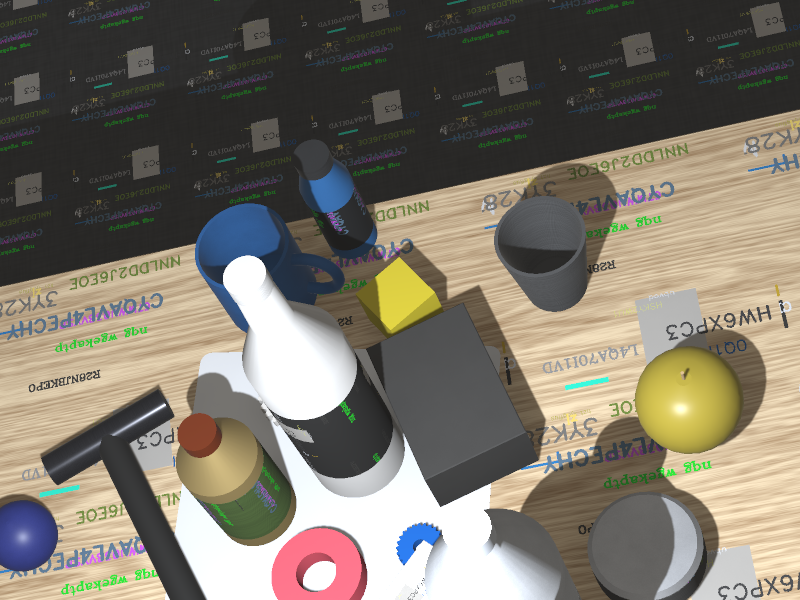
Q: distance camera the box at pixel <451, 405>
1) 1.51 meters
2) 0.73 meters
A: 1)
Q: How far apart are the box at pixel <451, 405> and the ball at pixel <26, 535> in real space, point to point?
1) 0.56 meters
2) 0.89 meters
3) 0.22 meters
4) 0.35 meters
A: 4)
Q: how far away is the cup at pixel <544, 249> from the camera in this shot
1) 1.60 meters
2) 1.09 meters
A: 1)
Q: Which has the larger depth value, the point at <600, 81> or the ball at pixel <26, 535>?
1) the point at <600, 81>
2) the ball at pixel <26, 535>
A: 1)
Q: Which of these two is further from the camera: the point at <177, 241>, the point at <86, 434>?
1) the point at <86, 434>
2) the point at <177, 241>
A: 2)
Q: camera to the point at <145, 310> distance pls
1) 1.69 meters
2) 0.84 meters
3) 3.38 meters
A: 1)
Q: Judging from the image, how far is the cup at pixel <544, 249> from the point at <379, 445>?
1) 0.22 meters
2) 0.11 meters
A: 1)
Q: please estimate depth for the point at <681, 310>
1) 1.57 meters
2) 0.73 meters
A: 1)
